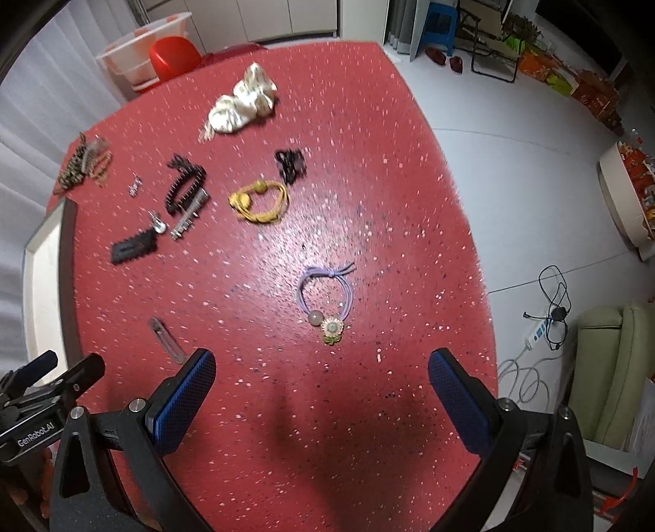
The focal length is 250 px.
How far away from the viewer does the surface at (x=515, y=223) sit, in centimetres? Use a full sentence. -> The estimated depth of the surface at (x=515, y=223) from the camera is 81.5 centimetres.
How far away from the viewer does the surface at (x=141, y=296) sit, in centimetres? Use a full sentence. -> The estimated depth of the surface at (x=141, y=296) from the camera is 23.3 centimetres.
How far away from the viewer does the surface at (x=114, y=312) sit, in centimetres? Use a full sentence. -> The estimated depth of the surface at (x=114, y=312) from the camera is 23.1 centimetres.
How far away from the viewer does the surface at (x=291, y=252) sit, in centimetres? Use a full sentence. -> The estimated depth of the surface at (x=291, y=252) from the camera is 23.4 centimetres.
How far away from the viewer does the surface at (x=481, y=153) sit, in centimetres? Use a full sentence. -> The estimated depth of the surface at (x=481, y=153) from the camera is 87.9 centimetres.
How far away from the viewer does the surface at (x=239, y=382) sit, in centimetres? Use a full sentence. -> The estimated depth of the surface at (x=239, y=382) from the camera is 21.3 centimetres.
